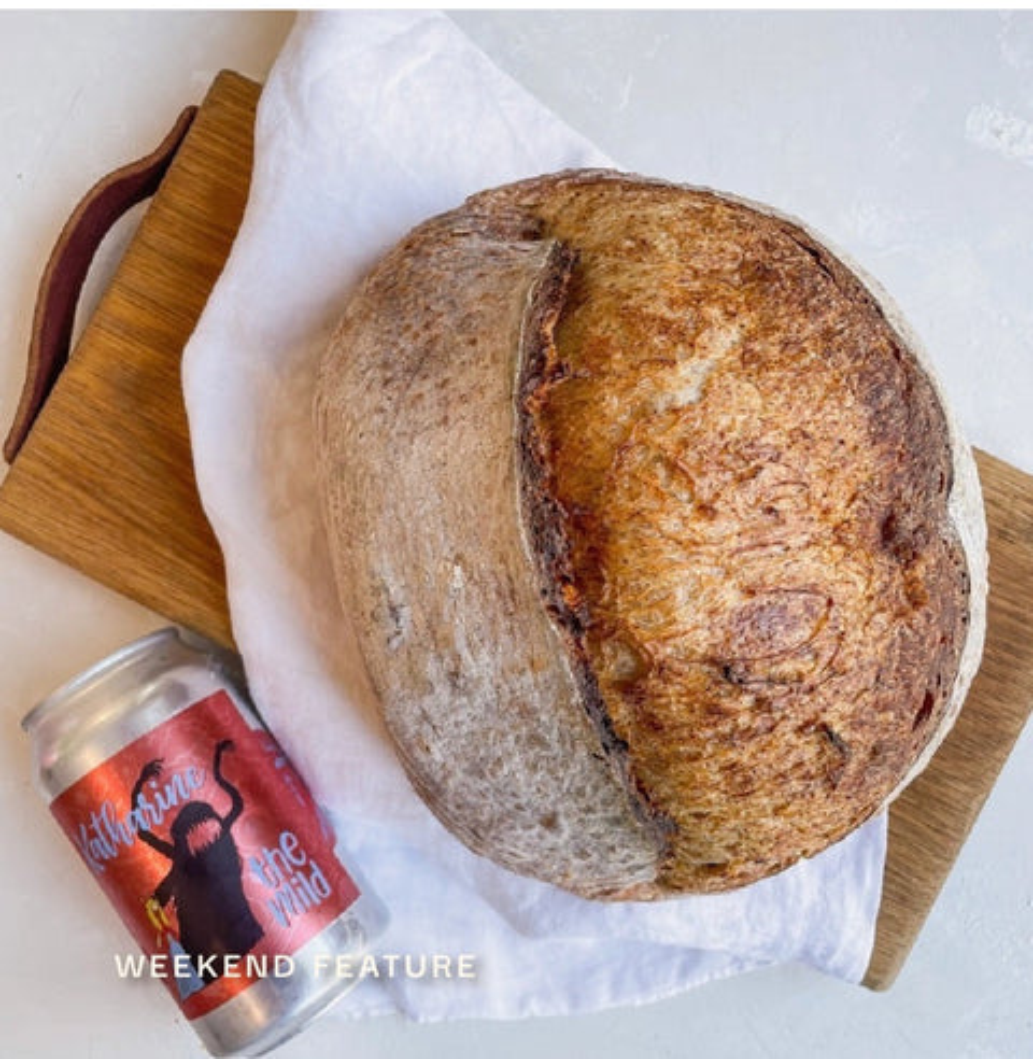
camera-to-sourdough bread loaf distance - 466 millimeters
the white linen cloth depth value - 572 millimeters
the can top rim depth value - 548 millimeters
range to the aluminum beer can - 547 millimeters
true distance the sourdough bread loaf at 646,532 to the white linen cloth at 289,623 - 151 millimeters
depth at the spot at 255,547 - 569 millimeters
